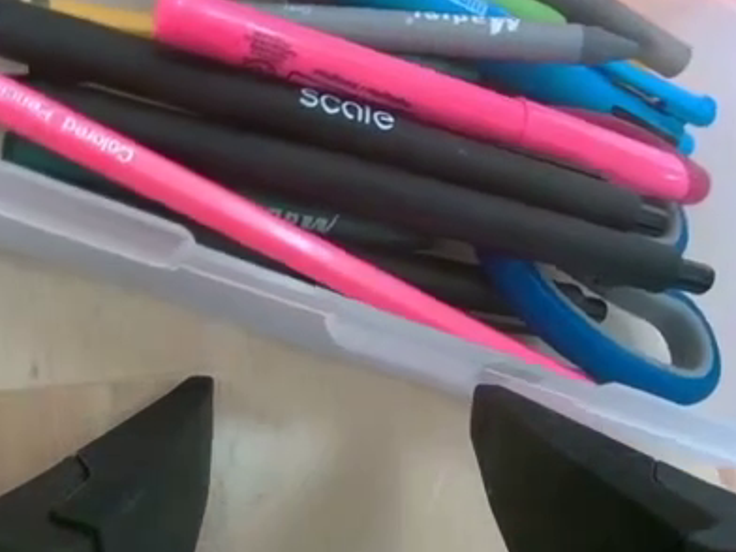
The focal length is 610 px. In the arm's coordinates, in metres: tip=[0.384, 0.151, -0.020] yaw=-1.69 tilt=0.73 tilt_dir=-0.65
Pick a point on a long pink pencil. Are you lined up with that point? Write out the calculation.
Long pink pencil: pixel (61, 147)
Spot straight below the gripper: (345, 404)
Error right in the image ≈ -0.052 m
Error up in the image ≈ 0.035 m
Image right, in the arm's axes = (cos(yaw), sin(yaw)) = (cos(-1.69), sin(-1.69)) = (-0.119, -0.993)
Image up, in the arm's axes = (-sin(yaw), cos(yaw)) = (0.993, -0.119)
Move = error right * image right + error up * image up = -0.052 * (-0.119, -0.993) + 0.035 * (0.993, -0.119) = (0.041, 0.047) m
Goal = tip + move = (0.384, 0.151) + (0.041, 0.047) = (0.425, 0.198) m
Length of the move = sqrt(0.041^2 + 0.047^2) = 0.062 m
Lined up (within 0.02 m)? 0.062 >= 0.02, so no
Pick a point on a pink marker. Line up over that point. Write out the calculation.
Pink marker: pixel (438, 89)
Spot straight below the gripper: (345, 404)
Error right in the image ≈ 0.008 m
Error up in the image ≈ 0.053 m
Image right, in the arm's axes = (cos(yaw), sin(yaw)) = (cos(-1.69), sin(-1.69)) = (-0.119, -0.993)
Image up, in the arm's axes = (-sin(yaw), cos(yaw)) = (0.993, -0.119)
Move = error right * image right + error up * image up = 0.008 * (-0.119, -0.993) + 0.053 * (0.993, -0.119) = (0.052, -0.014) m
Goal = tip + move = (0.384, 0.151) + (0.052, -0.014) = (0.436, 0.137) m
Length of the move = sqrt(0.052^2 + (-0.014)^2) = 0.054 m
Lined up already (within 0.02 m)? 0.054 >= 0.02, so no
